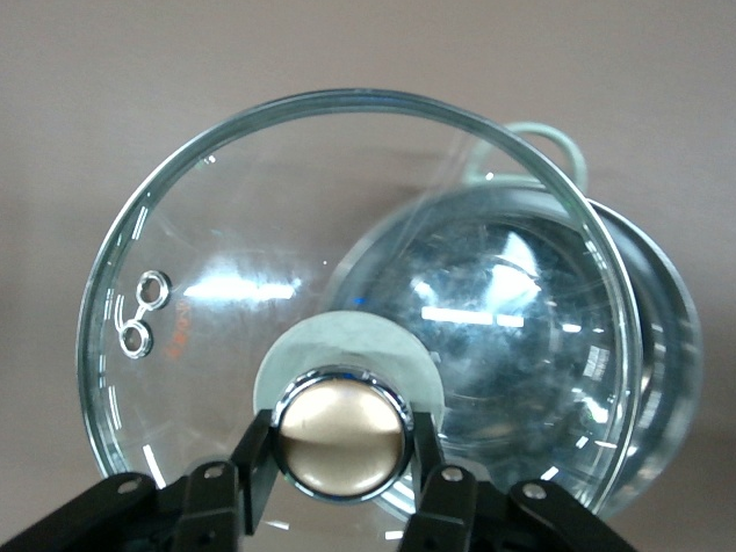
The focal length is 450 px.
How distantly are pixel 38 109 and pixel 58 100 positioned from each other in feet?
0.070

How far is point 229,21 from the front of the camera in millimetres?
387

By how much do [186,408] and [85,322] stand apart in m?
0.058

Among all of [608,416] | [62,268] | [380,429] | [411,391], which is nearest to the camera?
[380,429]

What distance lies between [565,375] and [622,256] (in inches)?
4.46

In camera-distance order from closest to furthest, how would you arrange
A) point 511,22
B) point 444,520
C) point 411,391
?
point 444,520 → point 411,391 → point 511,22

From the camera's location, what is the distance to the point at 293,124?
387 millimetres

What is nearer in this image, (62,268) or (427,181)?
(427,181)

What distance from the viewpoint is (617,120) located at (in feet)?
1.227

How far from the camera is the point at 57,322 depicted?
44.1cm

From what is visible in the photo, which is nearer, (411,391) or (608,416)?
(411,391)

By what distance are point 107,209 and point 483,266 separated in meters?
0.367

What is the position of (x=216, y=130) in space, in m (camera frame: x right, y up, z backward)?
(-0.062, 0.059, -0.183)

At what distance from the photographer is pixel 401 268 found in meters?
0.222

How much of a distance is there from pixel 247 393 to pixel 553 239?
158mm

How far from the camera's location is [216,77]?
395mm

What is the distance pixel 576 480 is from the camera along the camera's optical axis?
0.196 meters

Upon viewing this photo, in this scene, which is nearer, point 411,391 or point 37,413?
point 411,391

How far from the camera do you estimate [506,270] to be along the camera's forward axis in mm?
212

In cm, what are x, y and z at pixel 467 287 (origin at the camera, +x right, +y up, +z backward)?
(4.8, -0.5, -21.7)

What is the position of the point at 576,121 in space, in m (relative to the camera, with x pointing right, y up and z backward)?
(0.176, 0.131, -0.377)

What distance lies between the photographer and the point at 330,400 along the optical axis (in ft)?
0.441

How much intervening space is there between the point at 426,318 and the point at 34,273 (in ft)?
1.354
